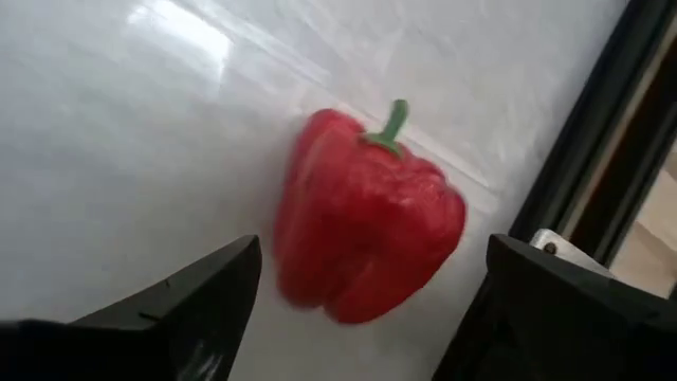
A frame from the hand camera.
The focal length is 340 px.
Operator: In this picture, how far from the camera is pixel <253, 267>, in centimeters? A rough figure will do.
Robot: 10 cm.
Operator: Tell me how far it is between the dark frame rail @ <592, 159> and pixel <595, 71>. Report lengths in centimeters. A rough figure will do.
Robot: 6 cm.
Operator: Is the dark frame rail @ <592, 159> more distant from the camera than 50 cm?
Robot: No.
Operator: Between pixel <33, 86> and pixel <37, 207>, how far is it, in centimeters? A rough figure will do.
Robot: 5 cm.
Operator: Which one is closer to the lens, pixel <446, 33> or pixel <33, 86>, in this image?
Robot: Pixel <33, 86>.
